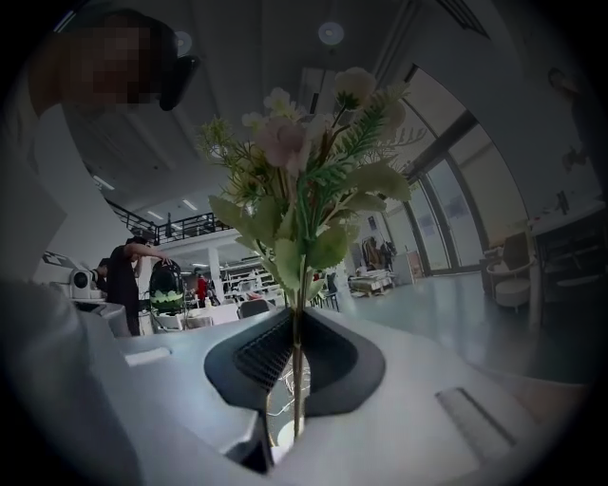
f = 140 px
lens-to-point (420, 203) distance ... 2.80 meters
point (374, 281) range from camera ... 3.10 meters
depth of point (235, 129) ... 3.95 meters
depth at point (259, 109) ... 3.52 meters
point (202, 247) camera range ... 4.15 meters
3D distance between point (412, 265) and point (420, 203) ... 1.51 meters
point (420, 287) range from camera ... 2.45 meters
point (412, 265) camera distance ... 3.01 meters
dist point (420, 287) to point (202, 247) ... 6.04 meters
